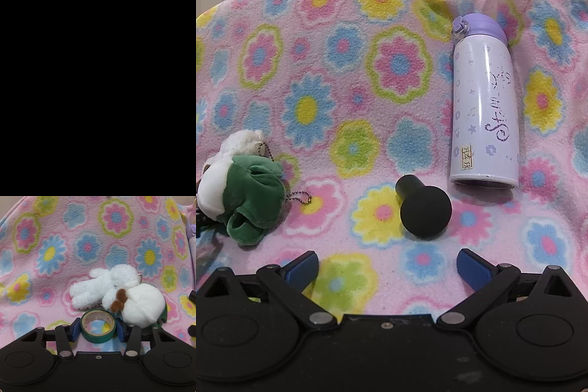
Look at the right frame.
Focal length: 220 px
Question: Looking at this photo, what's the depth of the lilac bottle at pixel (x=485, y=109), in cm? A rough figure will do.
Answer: 16 cm.

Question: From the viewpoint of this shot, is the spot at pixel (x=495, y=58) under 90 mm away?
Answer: No.

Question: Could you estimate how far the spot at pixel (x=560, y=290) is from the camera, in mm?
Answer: 66 mm.

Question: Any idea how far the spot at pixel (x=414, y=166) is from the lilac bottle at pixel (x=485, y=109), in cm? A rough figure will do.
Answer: 9 cm.

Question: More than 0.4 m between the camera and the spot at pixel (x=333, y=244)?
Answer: No.

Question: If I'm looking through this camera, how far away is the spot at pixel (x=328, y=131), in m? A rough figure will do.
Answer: 0.22 m.

